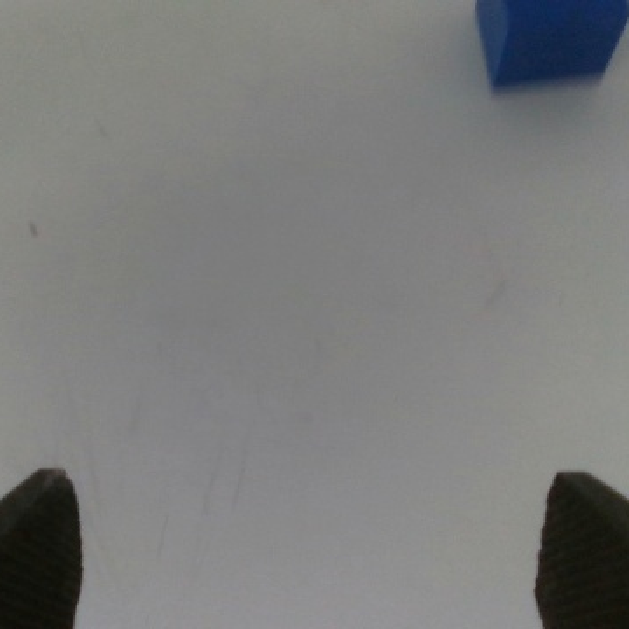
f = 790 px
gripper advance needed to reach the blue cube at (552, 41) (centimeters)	26.0
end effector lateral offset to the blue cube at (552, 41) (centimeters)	11.4 to the right
